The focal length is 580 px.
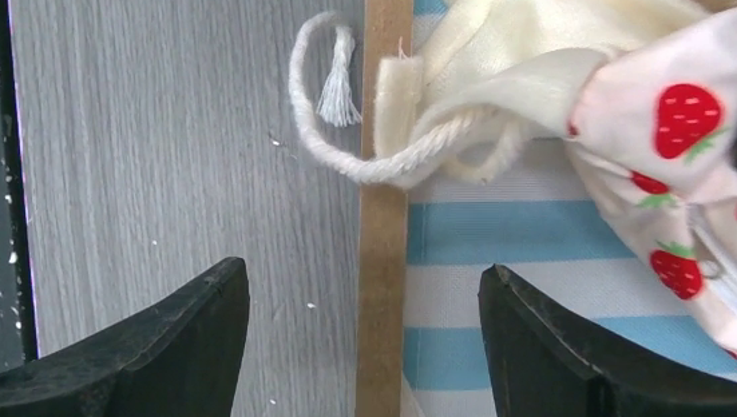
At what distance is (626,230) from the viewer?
0.148 metres

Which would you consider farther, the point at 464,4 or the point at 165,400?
the point at 464,4

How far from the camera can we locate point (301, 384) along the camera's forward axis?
0.903 ft

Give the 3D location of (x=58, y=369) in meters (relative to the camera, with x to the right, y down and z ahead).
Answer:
(-0.043, 0.022, 0.080)

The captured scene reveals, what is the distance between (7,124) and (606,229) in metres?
0.258

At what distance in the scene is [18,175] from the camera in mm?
265

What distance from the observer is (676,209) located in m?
0.134

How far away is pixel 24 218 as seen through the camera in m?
0.266

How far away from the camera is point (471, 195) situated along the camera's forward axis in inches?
7.08

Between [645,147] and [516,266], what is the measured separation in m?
0.066

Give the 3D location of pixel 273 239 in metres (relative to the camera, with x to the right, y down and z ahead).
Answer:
(-0.044, 0.015, 0.272)

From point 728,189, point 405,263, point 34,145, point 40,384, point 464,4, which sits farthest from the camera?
point 34,145

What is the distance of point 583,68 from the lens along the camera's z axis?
0.418ft

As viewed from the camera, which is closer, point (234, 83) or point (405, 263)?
point (405, 263)

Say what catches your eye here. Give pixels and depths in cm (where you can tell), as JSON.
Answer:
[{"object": "mattress", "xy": [510, 233], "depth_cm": 18.1}, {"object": "cream cord", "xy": [381, 169]}]

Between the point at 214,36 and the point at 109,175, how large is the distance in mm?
80

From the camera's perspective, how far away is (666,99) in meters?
0.120

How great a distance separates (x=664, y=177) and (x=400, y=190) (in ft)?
0.218
